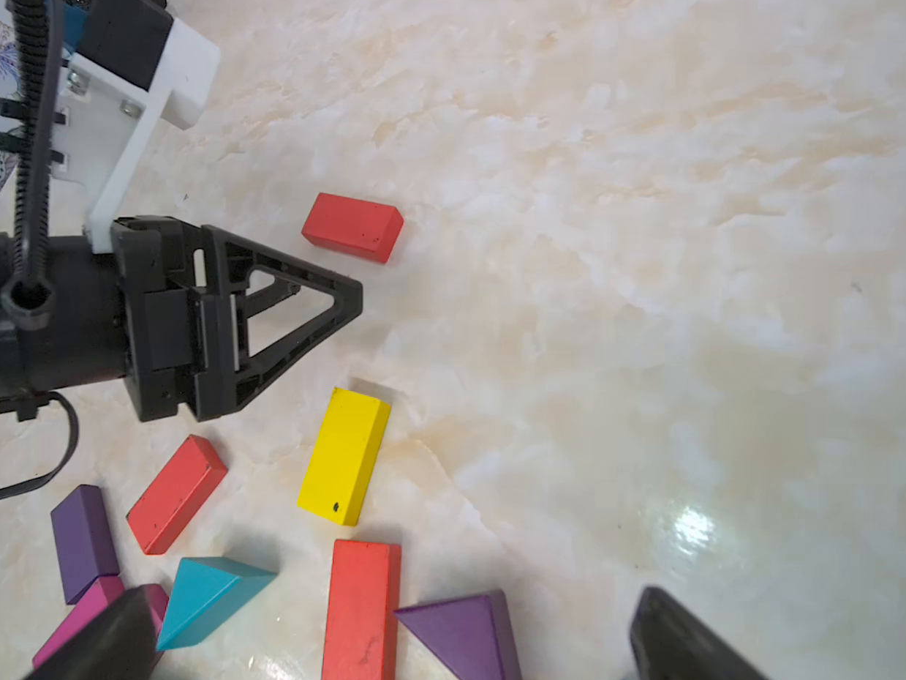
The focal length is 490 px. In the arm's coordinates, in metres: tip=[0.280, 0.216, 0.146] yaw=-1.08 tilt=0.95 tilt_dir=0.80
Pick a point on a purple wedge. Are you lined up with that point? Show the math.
Purple wedge: pixel (472, 644)
Spot straight below the gripper: (519, 602)
Error right in the picture ≈ -0.014 m
Error up in the picture ≈ -0.013 m
Picture right, in the arm's axes = (cos(yaw), sin(yaw)) = (cos(-1.08), sin(-1.08)) = (0.471, -0.882)
Picture up, in the arm's axes = (-sin(yaw), cos(yaw)) = (0.882, 0.471)
Move = error right * picture right + error up * picture up = -0.014 * (0.471, -0.882) + (-0.013) * (0.882, 0.471) = (-0.018, 0.006) m
Target = tip + move = (0.280, 0.216) + (-0.018, 0.006) = (0.262, 0.222) m
Distance to move = sqrt((-0.018)^2 + 0.006^2) = 0.019 m
Lined up (within 0.02 m)? 0.019 < 0.02, so yes
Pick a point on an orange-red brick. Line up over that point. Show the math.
Orange-red brick: pixel (363, 623)
Spot straight below the gripper: (519, 602)
Error right in the picture ≈ -0.066 m
Error up in the picture ≈ -0.009 m
Picture right, in the arm's axes = (cos(yaw), sin(yaw)) = (cos(-1.08), sin(-1.08)) = (0.471, -0.882)
Picture up, in the arm's axes = (-sin(yaw), cos(yaw)) = (0.882, 0.471)
Move = error right * picture right + error up * picture up = -0.066 * (0.471, -0.882) + (-0.009) * (0.882, 0.471) = (-0.039, 0.054) m
Target = tip + move = (0.280, 0.216) + (-0.039, 0.054) = (0.241, 0.270) m
Distance to move = sqrt((-0.039)^2 + 0.054^2) = 0.067 m
Lined up already (within 0.02 m)? 0.067 >= 0.02, so no
